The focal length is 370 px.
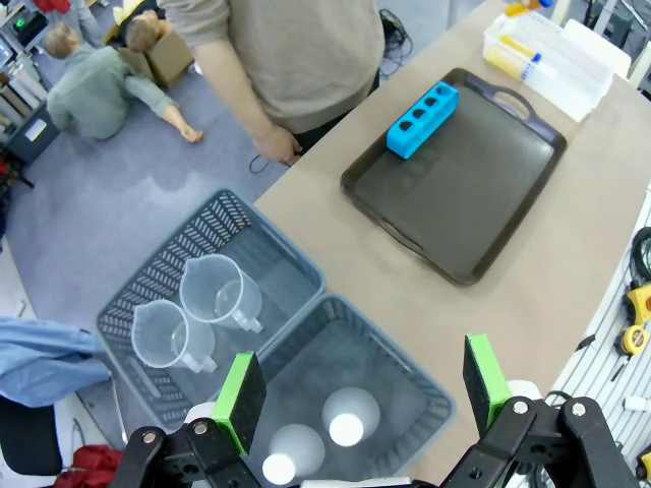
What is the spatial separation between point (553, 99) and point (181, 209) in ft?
5.39

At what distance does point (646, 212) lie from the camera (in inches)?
27.25

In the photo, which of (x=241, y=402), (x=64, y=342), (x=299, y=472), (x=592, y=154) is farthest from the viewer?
(x=64, y=342)

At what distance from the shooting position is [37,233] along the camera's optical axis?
1845 millimetres

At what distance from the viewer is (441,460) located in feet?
1.58

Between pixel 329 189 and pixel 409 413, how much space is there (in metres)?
0.40

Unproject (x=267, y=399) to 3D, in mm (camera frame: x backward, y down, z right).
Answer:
(-534, 230, -94)

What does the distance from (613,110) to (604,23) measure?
127.8 cm

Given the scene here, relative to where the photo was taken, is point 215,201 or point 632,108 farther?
point 632,108

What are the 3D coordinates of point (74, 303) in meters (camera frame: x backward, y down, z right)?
(-1.648, 0.288, -1.363)

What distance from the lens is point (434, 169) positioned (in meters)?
0.63

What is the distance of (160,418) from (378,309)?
36.3 centimetres

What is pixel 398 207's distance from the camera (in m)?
0.62

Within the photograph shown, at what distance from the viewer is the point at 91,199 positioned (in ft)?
6.08

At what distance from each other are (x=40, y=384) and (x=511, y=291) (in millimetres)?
1521

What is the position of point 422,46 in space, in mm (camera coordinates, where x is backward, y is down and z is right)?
(-1917, -1210, 561)

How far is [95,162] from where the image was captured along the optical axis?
1952 mm

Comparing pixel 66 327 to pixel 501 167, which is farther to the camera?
pixel 66 327

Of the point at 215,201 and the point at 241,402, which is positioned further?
the point at 215,201

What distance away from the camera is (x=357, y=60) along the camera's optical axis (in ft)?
2.25

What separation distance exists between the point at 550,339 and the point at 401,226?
0.32 m

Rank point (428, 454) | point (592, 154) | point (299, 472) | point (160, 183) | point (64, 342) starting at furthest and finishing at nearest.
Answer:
1. point (160, 183)
2. point (64, 342)
3. point (592, 154)
4. point (428, 454)
5. point (299, 472)

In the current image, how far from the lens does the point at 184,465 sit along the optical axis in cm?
9.5
